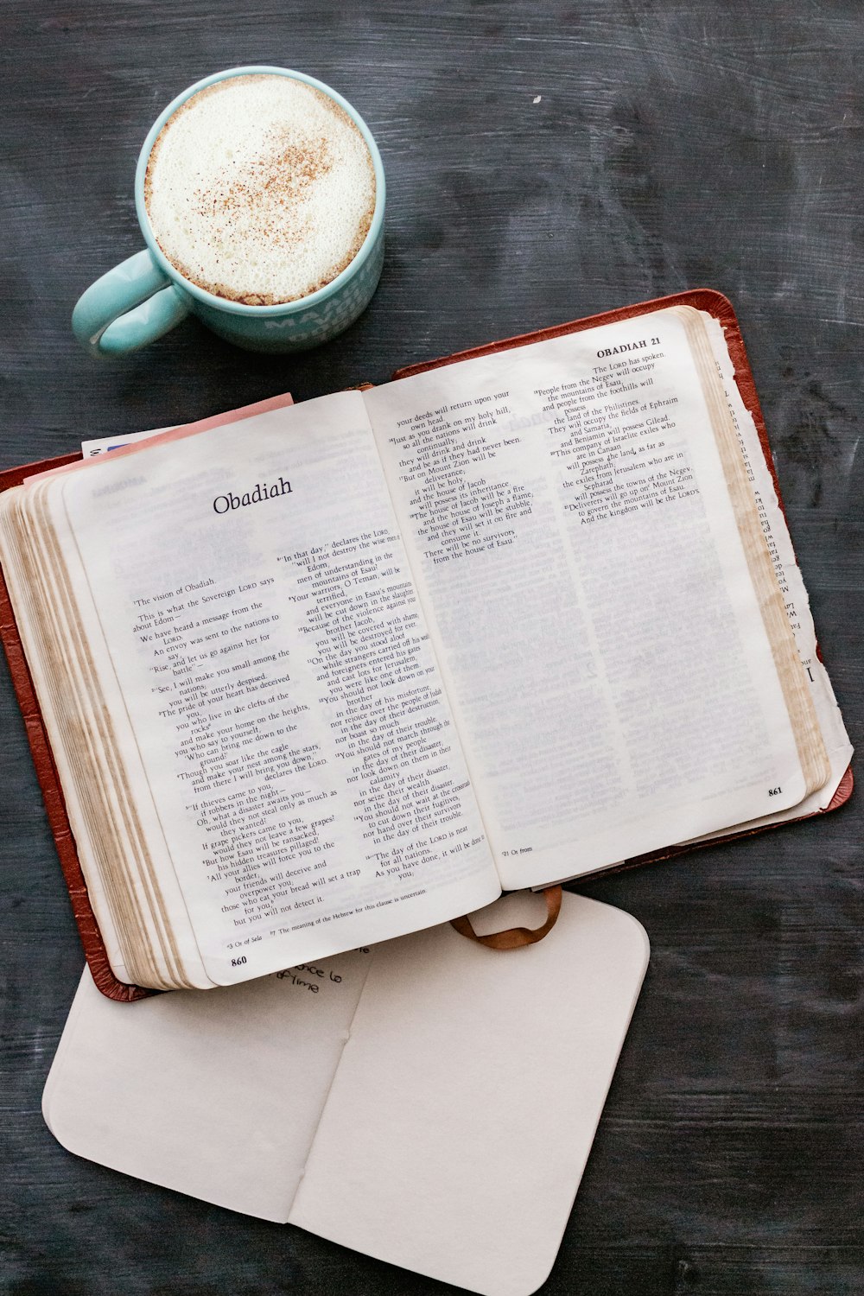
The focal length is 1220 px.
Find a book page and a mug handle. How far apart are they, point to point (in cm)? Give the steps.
Book page: pixel (277, 689), depth ≈ 50.2 cm
Mug handle: pixel (127, 308), depth ≈ 45.6 cm
Difference across the image ≈ 15.3 cm
Depth difference = 50.2 − 45.6 = 4.6 cm
Total distance = √(difference across the image² + depth difference²) = √(15.3² + 4.6²) = 16.0 cm
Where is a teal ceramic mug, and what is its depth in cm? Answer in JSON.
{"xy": [176, 297], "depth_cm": 45.9}
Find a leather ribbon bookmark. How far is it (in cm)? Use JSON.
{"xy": [514, 932], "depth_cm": 52.1}
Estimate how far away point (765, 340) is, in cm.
53.4
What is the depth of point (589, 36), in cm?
52.7
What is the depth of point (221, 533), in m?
0.50
